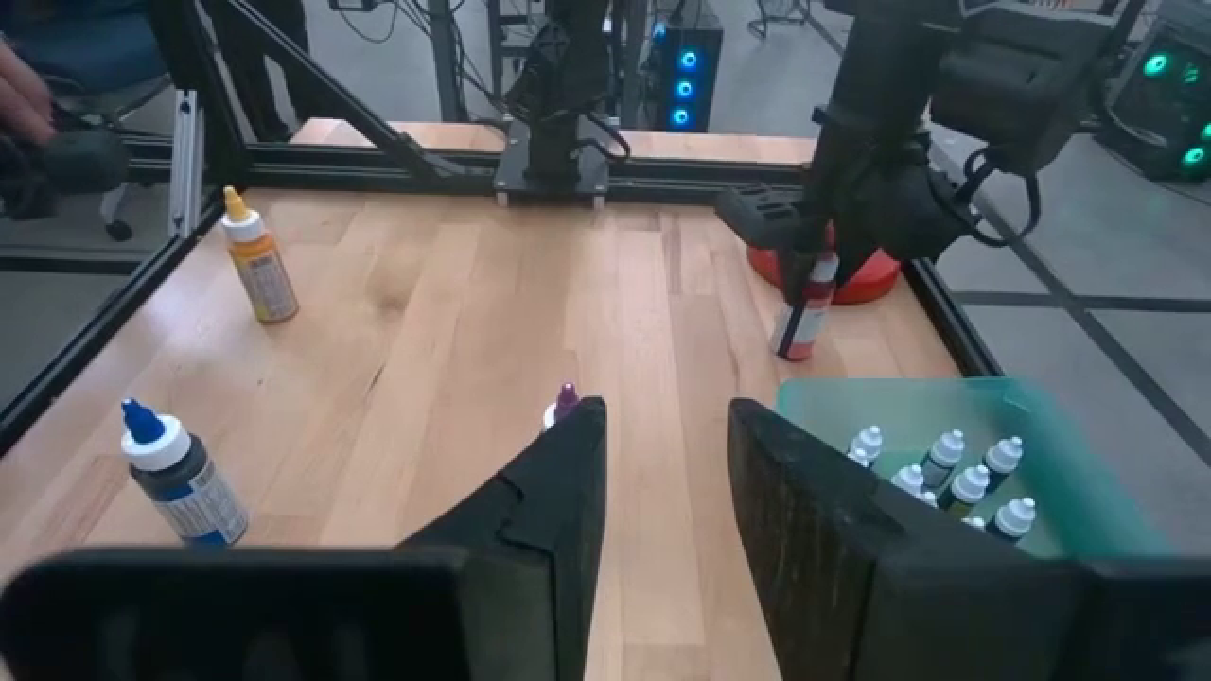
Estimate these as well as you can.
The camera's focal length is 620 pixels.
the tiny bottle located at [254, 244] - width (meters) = 0.034
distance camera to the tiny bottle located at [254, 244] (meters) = 0.483
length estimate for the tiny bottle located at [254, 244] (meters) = 0.118
